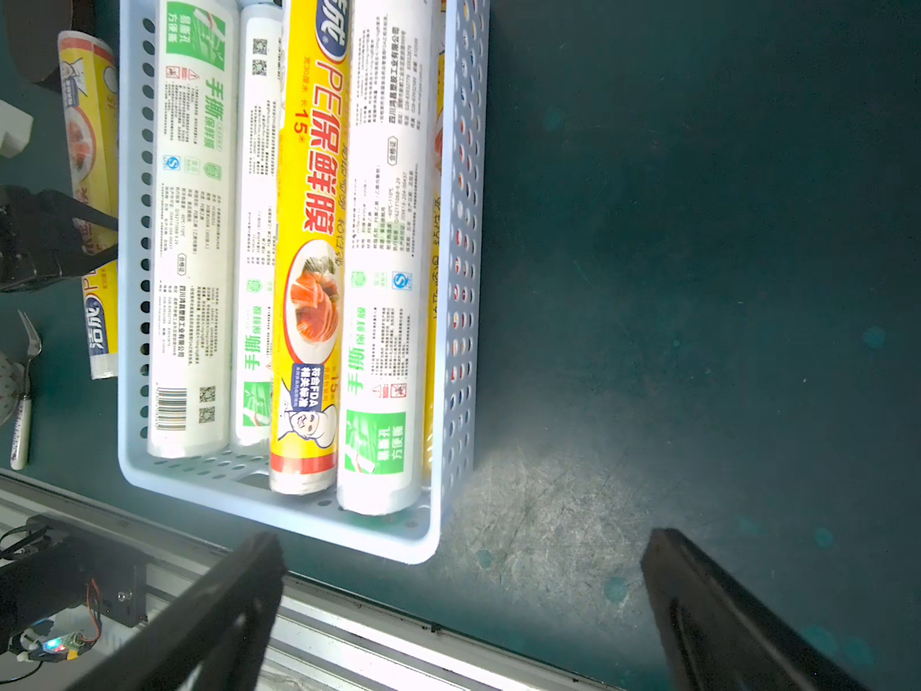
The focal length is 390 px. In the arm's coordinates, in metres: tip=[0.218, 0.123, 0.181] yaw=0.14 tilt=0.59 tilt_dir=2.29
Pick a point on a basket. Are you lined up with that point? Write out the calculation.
Basket: at (400, 536)
Spot straight below the gripper: (544, 427)
Offset right in the image: about -0.064 m
Offset up in the image: about -0.044 m
Image right, in the arm's axes = (cos(yaw), sin(yaw)) = (cos(0.14), sin(0.14)) = (0.990, 0.140)
Image up, in the arm's axes = (-sin(yaw), cos(yaw)) = (-0.140, 0.990)
Move = offset right * image right + offset up * image up = -0.064 * (0.990, 0.140) + (-0.044) * (-0.140, 0.990) = (-0.057, -0.053) m
Goal = tip + move = (0.218, 0.123) + (-0.057, -0.053) = (0.161, 0.070) m
Length of the move = sqrt((-0.057)^2 + (-0.053)^2) = 0.078 m
Lined up (within 0.02 m)? 0.078 >= 0.02, so no
